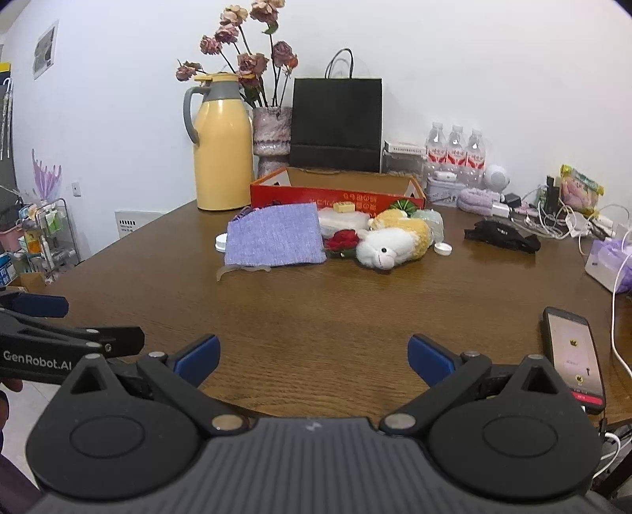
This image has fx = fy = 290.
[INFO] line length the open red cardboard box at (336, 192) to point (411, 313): 27.8 centimetres
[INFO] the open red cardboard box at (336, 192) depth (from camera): 50.6 centimetres
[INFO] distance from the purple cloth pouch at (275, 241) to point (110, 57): 135.6 centimetres
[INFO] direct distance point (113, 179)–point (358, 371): 144.0 centimetres
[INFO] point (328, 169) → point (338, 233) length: 43.1 centimetres
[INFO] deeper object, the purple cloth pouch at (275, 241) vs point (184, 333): the purple cloth pouch at (275, 241)
